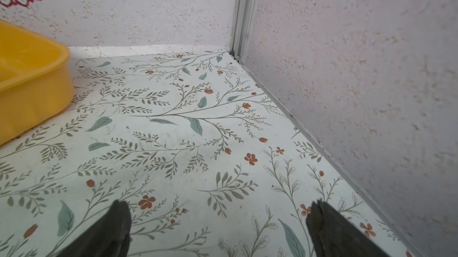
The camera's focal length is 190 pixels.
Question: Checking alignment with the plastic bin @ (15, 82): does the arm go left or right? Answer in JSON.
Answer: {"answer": "left"}

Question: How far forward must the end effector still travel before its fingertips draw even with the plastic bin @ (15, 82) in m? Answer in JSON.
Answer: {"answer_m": 0.118}

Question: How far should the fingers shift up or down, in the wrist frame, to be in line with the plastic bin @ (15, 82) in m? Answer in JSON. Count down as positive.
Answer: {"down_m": -0.023}

